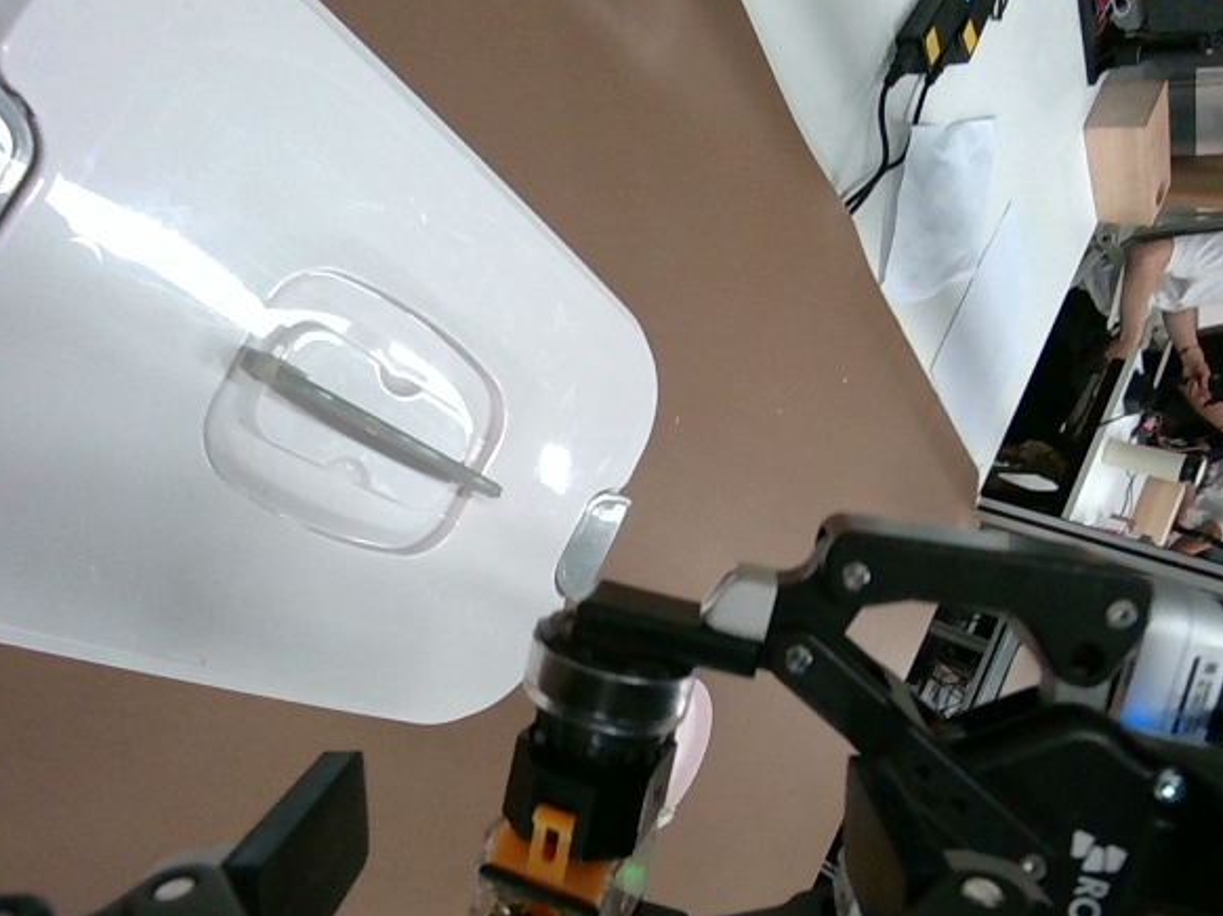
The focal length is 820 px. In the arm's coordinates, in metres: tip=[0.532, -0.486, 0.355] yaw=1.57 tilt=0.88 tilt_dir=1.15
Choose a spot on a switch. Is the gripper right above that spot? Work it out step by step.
Switch: at (593, 788)
Going straight down, the gripper lands at: (205, 526)
Offset right in the picture ≈ 0.010 m
Offset up in the picture ≈ -0.013 m
Picture right, in the arm's axes = (cos(yaw), sin(yaw)) = (cos(1.57), sin(1.57)) = (0.001, 1.000)
Picture up, in the arm's axes = (-sin(yaw), cos(yaw)) = (-1.000, 0.001)
Move = offset right · picture right + offset up · picture up = 0.010 · (0.001, 1.000) + (-0.013) · (-1.000, 0.001) = (0.013, 0.010) m
New position = tip + move = (0.532, -0.486) + (0.013, 0.010) = (0.545, -0.476) m
Length of the move = √(0.013² + 0.010²) = 0.016 m
Lined up (within 0.02 m)? 0.016 < 0.02, so yes
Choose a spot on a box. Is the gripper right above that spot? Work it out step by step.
Box: at (227, 251)
Going straight down, the gripper lands at: (205, 526)
Offset right in the picture ≈ 0.028 m
Offset up in the picture ≈ 0.093 m
Picture right, in the arm's axes = (cos(yaw), sin(yaw)) = (cos(1.57), sin(1.57)) = (0.001, 1.000)
Picture up, in the arm's axes = (-sin(yaw), cos(yaw)) = (-1.000, 0.001)
Move = offset right · picture right + offset up · picture up = 0.028 · (0.001, 1.000) + 0.093 · (-1.000, 0.001) = (-0.093, 0.028) m
New position = tip + move = (0.532, -0.486) + (-0.093, 0.028) = (0.439, -0.458) m
Length of the move = √((-0.093)² + 0.028²) = 0.097 m
Lined up (within 0.02 m)? 0.097 ≥ 0.02, so no
